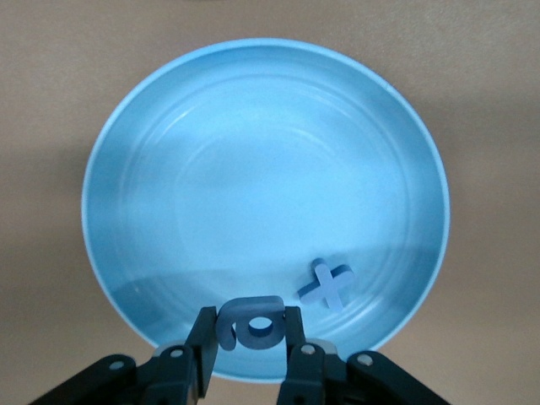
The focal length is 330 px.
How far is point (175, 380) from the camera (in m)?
0.094
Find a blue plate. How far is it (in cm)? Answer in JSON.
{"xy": [169, 212], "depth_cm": 19.4}
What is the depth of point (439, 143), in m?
0.187
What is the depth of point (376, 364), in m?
0.105
